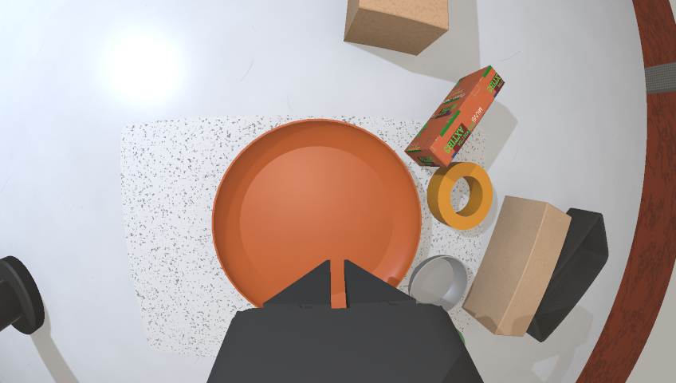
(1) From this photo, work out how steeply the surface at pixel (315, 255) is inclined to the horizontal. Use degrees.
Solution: 0
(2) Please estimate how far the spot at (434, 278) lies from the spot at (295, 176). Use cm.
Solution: 14
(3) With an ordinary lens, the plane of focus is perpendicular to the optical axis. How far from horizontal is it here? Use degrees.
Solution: 10
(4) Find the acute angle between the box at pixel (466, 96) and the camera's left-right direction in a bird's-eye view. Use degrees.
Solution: 50
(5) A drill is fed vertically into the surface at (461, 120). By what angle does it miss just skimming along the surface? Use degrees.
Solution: 90
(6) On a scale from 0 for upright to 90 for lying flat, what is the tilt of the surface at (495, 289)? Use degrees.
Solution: 0
